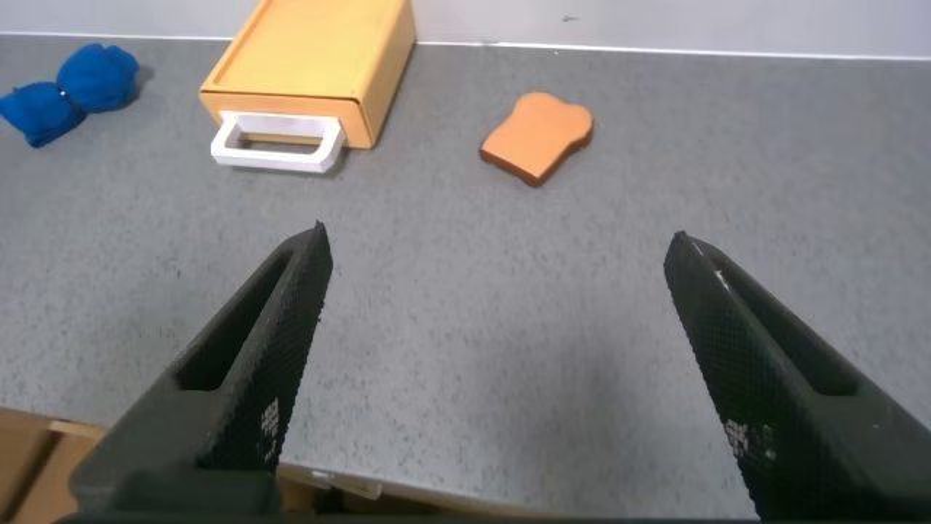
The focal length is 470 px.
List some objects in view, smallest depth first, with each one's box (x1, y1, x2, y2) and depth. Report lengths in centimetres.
1. toy bread slice: [480, 93, 594, 186], 52.4 cm
2. orange box with white handle: [199, 0, 415, 172], 52.7 cm
3. blue cloth bundle: [0, 44, 138, 148], 61.8 cm

